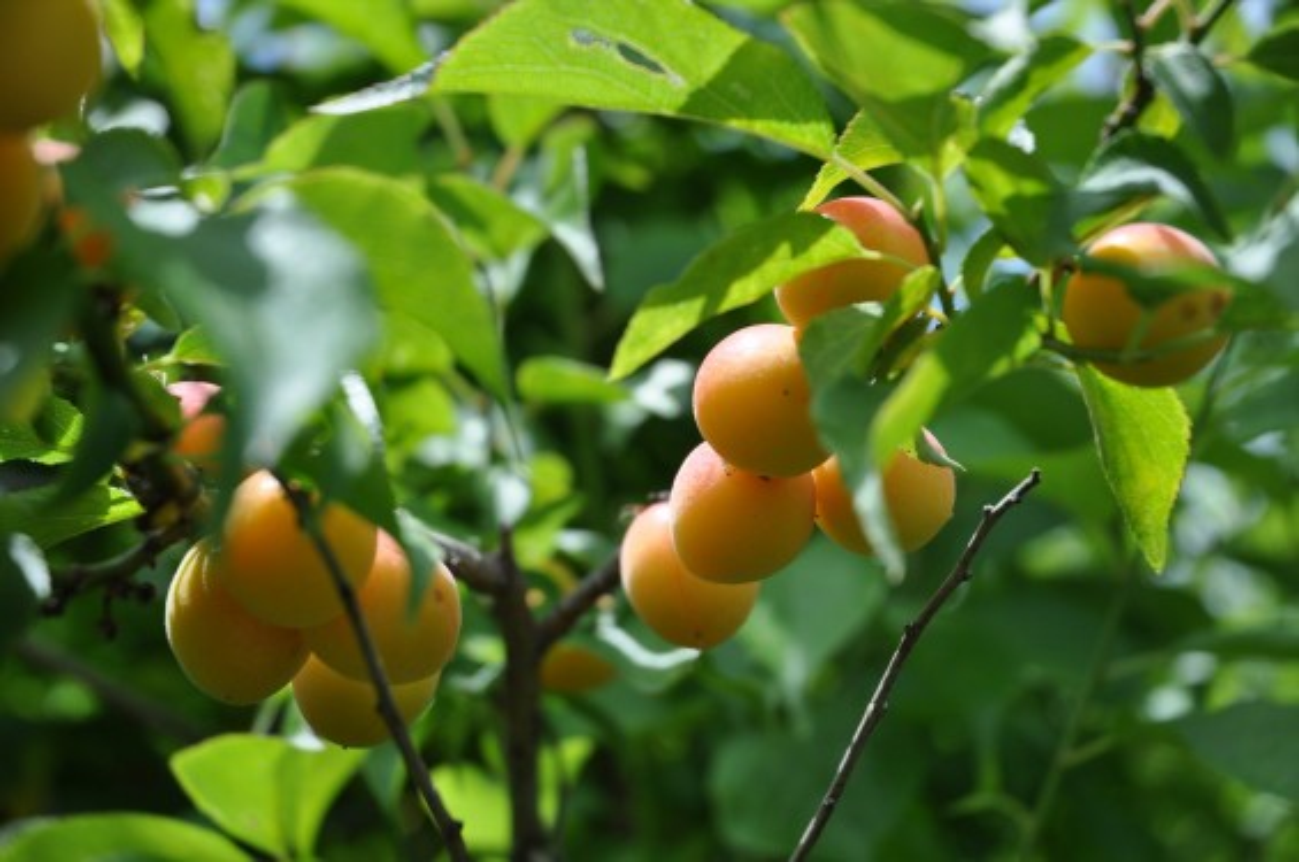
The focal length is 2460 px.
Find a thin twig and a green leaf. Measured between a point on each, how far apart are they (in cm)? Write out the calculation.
Thin twig: at (578, 603), depth: about 72.0 cm
Green leaf: at (729, 281), depth: about 56.6 cm
Gap across the image: about 9.4 cm
Depth gap = 72.0 - 56.6 = 15.4 cm
Distance = sqrt(gap across the image^2 + depth gap^2) = sqrt(9.4^2 + 15.4^2) = 18.0 cm
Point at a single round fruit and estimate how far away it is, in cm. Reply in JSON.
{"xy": [1123, 316], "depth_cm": 53.0}
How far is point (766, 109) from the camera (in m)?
0.566
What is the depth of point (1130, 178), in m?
0.525
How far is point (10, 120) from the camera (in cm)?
44.3
